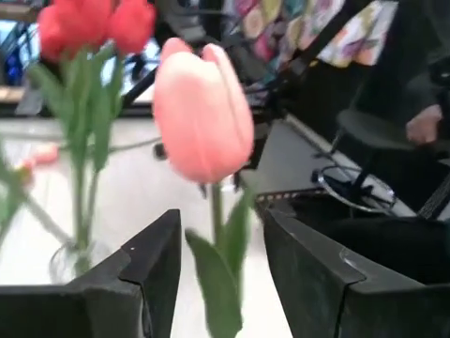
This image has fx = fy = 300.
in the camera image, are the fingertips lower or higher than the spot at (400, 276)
higher

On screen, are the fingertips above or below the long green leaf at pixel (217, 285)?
above

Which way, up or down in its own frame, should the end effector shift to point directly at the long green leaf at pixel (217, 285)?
down

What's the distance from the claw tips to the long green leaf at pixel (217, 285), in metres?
0.03 m

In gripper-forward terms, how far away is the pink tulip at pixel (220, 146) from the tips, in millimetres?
6 mm

